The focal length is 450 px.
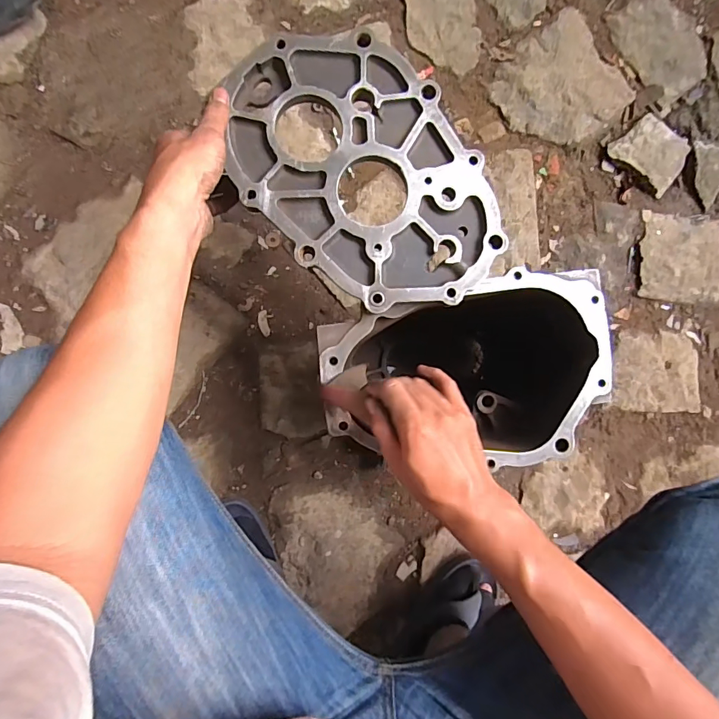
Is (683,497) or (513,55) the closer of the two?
(683,497)

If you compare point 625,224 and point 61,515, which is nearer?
point 61,515

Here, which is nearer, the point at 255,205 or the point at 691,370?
the point at 255,205

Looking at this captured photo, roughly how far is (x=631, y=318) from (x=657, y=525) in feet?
1.452

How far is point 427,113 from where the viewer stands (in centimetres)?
39.1

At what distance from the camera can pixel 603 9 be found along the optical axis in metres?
0.688

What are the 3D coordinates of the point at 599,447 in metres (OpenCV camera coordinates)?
(0.384, 0.141, 0.714)

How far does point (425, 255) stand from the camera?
0.398m

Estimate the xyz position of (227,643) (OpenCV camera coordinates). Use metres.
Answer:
(-0.090, 0.193, 0.303)

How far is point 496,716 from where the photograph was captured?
1.159 feet

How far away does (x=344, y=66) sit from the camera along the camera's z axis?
392 millimetres

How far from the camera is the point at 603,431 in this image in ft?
2.351

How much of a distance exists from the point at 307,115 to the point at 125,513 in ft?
1.840

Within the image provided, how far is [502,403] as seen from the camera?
20.40 inches

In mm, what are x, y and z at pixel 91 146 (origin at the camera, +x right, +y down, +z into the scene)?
(-348, -276, 578)

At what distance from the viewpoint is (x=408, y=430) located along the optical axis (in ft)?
1.097

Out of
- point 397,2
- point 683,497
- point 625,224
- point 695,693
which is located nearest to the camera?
point 695,693

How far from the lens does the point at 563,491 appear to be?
0.692m

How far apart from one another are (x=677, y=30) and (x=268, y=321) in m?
0.780

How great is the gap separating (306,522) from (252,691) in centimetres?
31.4

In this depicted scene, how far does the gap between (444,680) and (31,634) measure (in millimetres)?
336

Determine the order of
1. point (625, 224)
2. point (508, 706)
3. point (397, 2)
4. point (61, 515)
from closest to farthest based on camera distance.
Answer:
point (61, 515), point (508, 706), point (397, 2), point (625, 224)

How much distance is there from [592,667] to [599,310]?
0.971 ft
